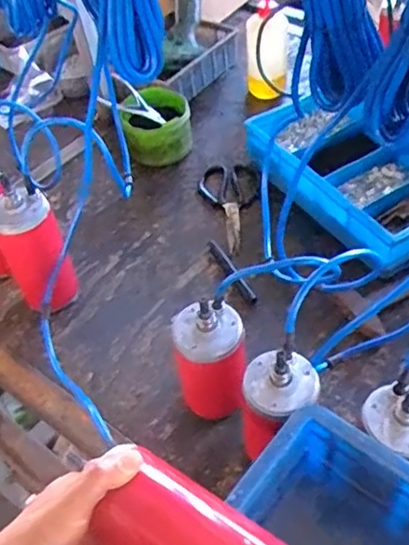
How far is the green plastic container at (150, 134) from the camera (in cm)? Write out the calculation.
Edge pixels: (156, 85), (156, 167)
Actual size ≈ 14.2 cm
Size in pixels = 167 - 85 = 82 px
Focal length ≈ 590 px
Depth = focal length × actual size / size in pixels = 590 × 14.2 / 82 = 102.2 cm
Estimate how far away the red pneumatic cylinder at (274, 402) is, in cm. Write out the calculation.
Edge pixels: (243, 447), (318, 374)
Actual size ≈ 10.7 cm
Size in pixels = √((318 - 243)² + (447 - 374)²) = 105 px
Depth = focal length × actual size / size in pixels = 590 × 10.7 / 105 = 60.1 cm
